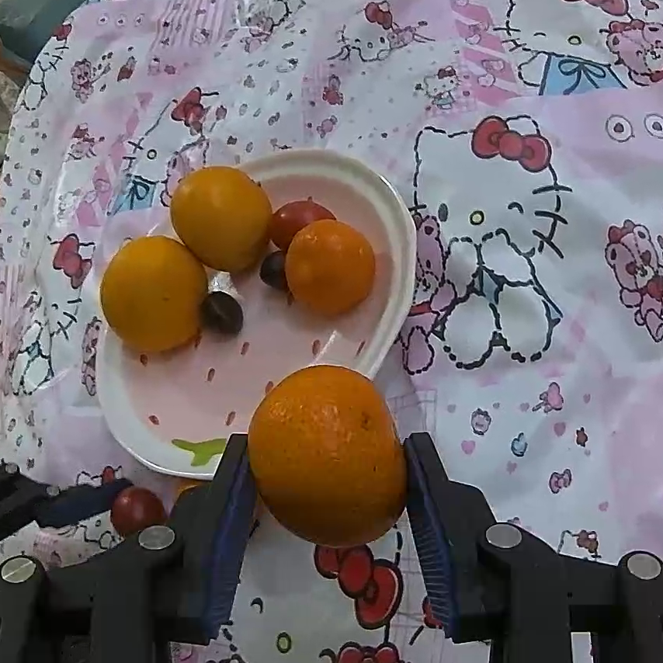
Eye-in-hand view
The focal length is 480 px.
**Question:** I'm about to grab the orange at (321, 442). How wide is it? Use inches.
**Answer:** About 1.3 inches.

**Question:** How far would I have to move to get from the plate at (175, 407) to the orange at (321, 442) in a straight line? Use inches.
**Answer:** About 7.0 inches.

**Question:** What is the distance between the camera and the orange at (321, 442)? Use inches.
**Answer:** About 3.8 inches.

